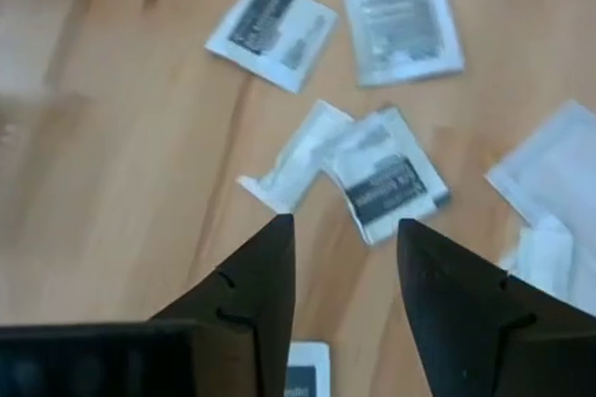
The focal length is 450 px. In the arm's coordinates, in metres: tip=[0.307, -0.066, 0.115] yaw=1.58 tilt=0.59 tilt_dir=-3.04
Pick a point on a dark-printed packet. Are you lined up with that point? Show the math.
Dark-printed packet: at (387, 186)
Spot straight below the gripper: (345, 250)
Error right in the picture ≈ 0.021 m
Error up in the picture ≈ 0.030 m
Picture right, in the arm's axes = (cos(yaw), sin(yaw)) = (cos(1.58), sin(1.58)) = (-0.009, 1.000)
Picture up, in the arm's axes = (-sin(yaw), cos(yaw)) = (-1.000, -0.009)
Move = error right · picture right + error up · picture up = 0.021 · (-0.009, 1.000) + 0.030 · (-1.000, -0.009) = (-0.030, 0.021) m
Target = tip + move = (0.307, -0.066) + (-0.030, 0.021) = (0.277, -0.045) m
Distance to move = √((-0.030)² + 0.021²) = 0.037 m
Lined up (within 0.02 m)? 0.037 ≥ 0.02, so no
